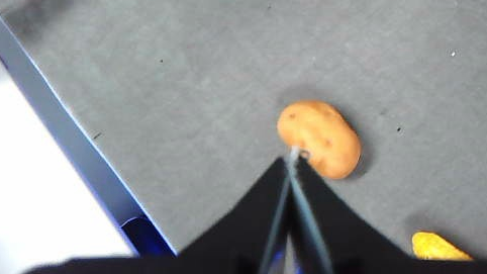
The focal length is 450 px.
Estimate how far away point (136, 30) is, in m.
0.554
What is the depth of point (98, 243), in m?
0.449
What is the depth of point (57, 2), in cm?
57.4
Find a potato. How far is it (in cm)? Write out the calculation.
Position in the image: (319, 139)
Endpoints: (288, 106), (356, 166)
Size in pixels = sqrt((356 - 288)^2 + (166 - 106)^2) = 91 px
True size ≈ 9.0 cm
Depth = focal length * true size / size in pixels = 450 * 9.0 / 91 = 44.5 cm
